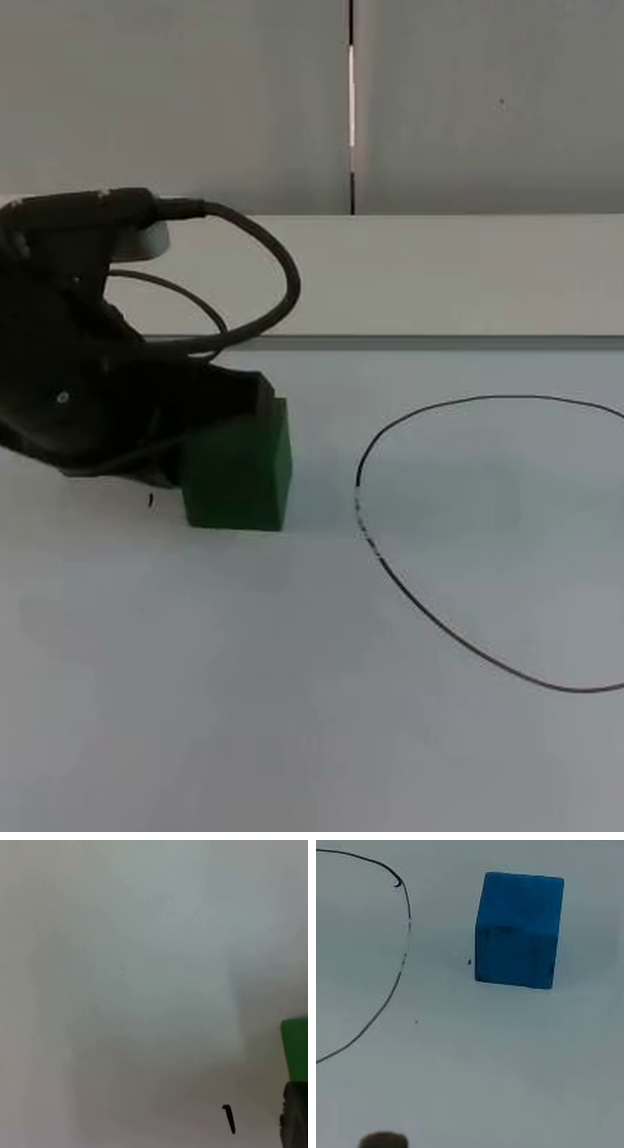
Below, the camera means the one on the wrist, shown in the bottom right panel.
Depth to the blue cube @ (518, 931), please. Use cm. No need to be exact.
44 cm from the camera.
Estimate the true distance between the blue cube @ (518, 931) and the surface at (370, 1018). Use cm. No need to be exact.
They're about 11 cm apart.
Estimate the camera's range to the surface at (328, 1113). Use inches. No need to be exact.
17 in or so.
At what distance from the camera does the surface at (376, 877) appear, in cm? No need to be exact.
Estimated at 55 cm.
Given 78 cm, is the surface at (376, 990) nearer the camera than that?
yes
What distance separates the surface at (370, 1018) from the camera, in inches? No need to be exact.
About 18 in from the camera.
